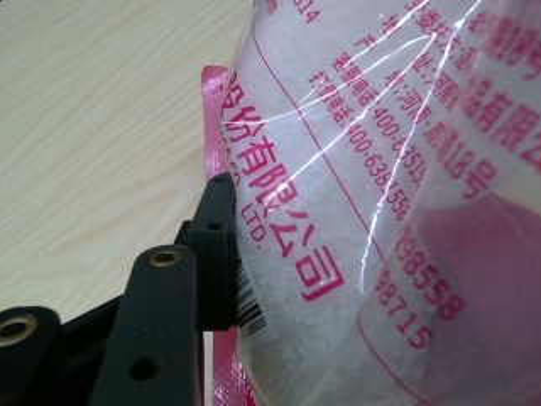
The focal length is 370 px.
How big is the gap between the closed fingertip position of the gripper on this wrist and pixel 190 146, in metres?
0.116

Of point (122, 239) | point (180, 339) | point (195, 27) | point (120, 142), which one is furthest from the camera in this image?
point (195, 27)

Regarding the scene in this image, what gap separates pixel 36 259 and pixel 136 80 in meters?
0.131

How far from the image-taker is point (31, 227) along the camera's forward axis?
8.02 inches

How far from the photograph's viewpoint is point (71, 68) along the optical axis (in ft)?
0.912

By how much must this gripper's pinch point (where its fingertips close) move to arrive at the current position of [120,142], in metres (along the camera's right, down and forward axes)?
(-0.102, -0.038, 0.110)

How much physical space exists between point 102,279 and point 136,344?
142 mm

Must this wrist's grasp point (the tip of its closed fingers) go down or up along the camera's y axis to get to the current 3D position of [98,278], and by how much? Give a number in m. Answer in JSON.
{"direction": "down", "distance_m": 0.034}

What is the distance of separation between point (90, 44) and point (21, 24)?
106 millimetres

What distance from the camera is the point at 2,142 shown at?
250 mm

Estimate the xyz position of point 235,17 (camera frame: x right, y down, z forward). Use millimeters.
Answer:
(-25, -132, 262)

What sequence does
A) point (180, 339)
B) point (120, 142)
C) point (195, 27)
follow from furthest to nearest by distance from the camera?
point (195, 27), point (120, 142), point (180, 339)

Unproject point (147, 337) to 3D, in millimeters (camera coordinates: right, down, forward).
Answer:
(-17, 18, 50)

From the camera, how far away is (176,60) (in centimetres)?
25.2

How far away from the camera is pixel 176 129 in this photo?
216mm

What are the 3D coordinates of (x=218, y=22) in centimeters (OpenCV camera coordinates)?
(-3.7, -12.9, 26.3)

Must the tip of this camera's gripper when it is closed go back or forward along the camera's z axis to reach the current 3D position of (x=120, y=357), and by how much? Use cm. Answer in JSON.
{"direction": "back", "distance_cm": 6.4}

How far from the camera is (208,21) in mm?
268

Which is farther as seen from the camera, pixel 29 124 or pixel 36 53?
pixel 36 53

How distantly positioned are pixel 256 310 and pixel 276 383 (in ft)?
0.048

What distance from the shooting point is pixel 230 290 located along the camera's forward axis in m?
0.079

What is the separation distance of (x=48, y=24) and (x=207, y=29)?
0.551ft

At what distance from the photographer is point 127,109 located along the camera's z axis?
0.777 feet

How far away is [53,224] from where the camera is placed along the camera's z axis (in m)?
0.201

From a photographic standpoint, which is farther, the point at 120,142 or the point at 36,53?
the point at 36,53

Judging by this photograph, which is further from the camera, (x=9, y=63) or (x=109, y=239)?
(x=9, y=63)

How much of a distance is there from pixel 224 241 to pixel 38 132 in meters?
0.232
